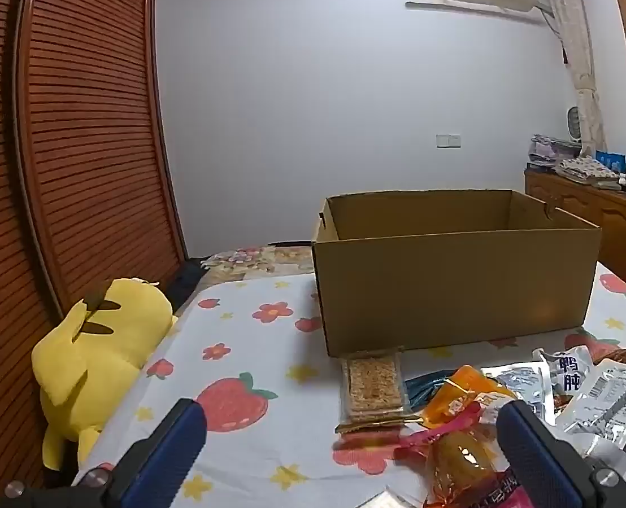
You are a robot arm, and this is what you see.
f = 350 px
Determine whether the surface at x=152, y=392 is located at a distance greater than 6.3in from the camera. Yes.
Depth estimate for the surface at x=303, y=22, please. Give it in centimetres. 189.2
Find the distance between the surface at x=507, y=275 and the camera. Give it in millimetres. 296
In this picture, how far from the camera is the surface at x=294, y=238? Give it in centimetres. 238.3
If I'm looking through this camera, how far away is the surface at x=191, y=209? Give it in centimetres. 233.2
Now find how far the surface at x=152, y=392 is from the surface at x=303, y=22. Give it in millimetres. 2289
